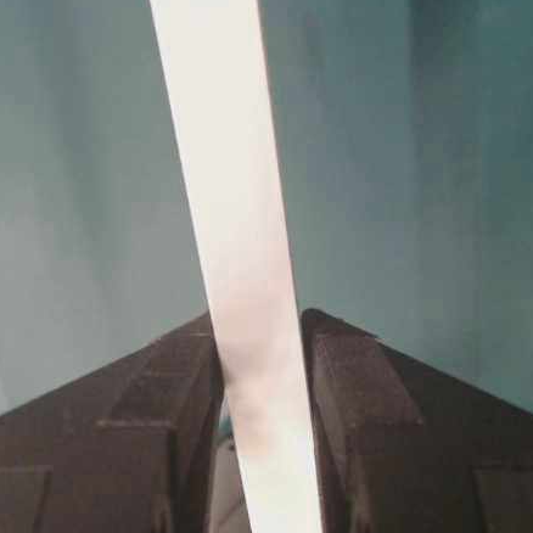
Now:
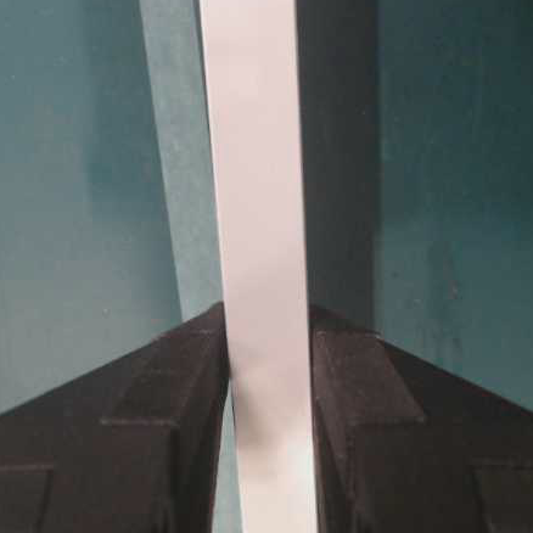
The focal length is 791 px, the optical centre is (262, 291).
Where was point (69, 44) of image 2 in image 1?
out of view
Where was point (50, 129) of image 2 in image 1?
out of view
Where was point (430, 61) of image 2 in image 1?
out of view
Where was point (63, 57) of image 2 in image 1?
out of view
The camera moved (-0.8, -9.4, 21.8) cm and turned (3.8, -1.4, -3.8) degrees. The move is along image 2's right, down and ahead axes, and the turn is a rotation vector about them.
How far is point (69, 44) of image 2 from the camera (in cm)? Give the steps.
Same point in image 1: out of view, so can't triangulate
Depth ~ 16.3 cm
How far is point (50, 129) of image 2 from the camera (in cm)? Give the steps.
Same point in image 1: out of view, so can't triangulate
Depth ~ 17.0 cm
